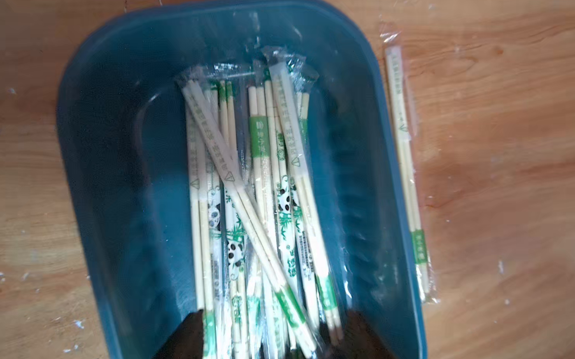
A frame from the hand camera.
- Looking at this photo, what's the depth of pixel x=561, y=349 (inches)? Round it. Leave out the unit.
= 11
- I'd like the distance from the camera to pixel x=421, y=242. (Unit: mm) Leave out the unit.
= 237
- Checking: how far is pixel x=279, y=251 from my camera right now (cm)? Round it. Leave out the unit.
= 20
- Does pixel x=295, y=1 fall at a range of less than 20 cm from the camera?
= yes
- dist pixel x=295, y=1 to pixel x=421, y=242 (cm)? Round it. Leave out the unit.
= 20
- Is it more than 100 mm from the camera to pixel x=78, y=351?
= yes
